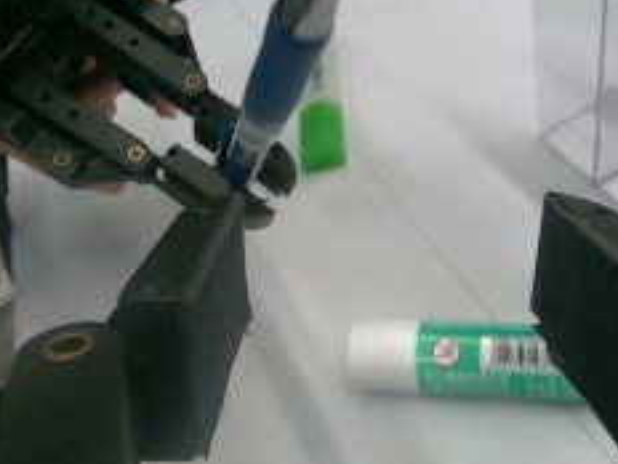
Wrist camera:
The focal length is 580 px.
1. Which is closer to the camera if you compare pixel x=523, y=142 and pixel x=558, y=17?
pixel x=558, y=17
2. Please tell me whether pixel x=395, y=108 or pixel x=294, y=300 is farther from the camera.
pixel x=395, y=108
3. Pick the farther one: pixel x=462, y=462 or pixel x=51, y=310.
pixel x=51, y=310
4. What's the 3D distance pixel x=294, y=300 to pixel x=483, y=60 in centimetres?
18.2
5. depth of pixel x=483, y=60
In centimetres, please.
32.8
